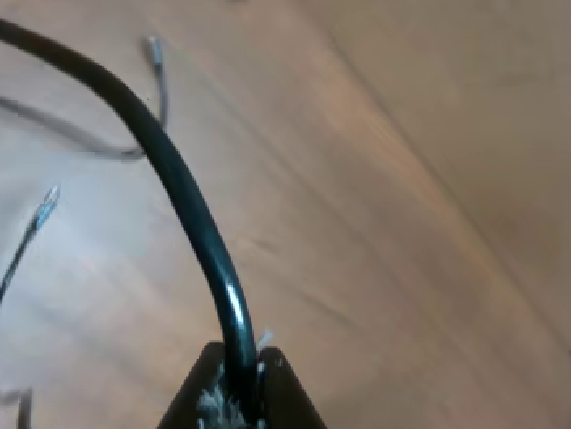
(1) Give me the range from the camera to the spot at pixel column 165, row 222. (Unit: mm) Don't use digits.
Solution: Five hundred thirty-nine millimetres.
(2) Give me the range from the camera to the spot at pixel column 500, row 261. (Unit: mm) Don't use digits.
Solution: Nine hundred five millimetres.
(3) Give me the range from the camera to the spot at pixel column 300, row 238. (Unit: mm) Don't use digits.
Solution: Six hundred forty-seven millimetres.
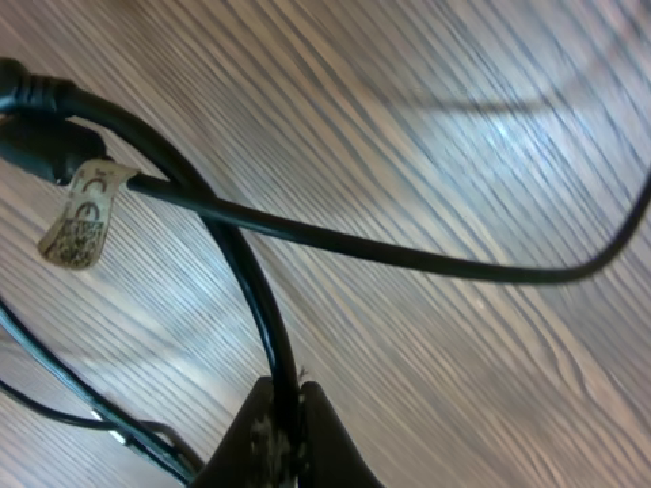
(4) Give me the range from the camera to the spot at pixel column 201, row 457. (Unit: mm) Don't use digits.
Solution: Two hundred seventy-five millimetres.
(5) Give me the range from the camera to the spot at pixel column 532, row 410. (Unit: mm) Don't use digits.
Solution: Two hundred thirty-four millimetres.
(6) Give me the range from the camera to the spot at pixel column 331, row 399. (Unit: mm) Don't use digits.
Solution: Two hundred forty-four millimetres.
